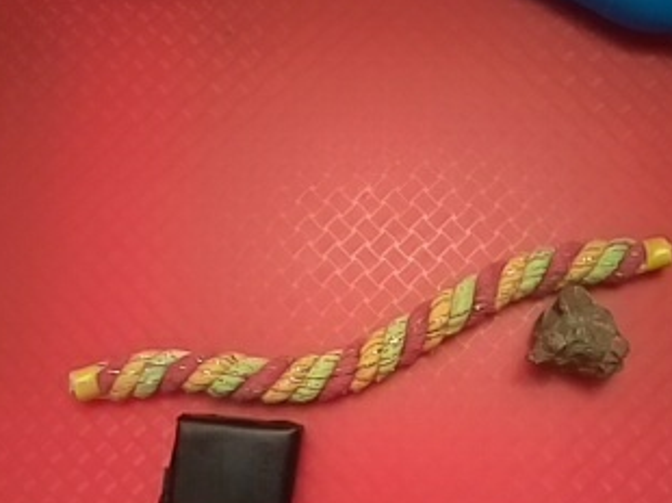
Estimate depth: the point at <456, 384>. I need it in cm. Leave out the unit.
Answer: 28.5
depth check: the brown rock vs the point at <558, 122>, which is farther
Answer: point at <558, 122>
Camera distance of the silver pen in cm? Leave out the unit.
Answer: no silver pen in view
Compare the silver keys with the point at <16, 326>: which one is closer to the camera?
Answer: silver keys not found
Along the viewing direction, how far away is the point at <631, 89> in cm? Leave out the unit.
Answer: 31.2
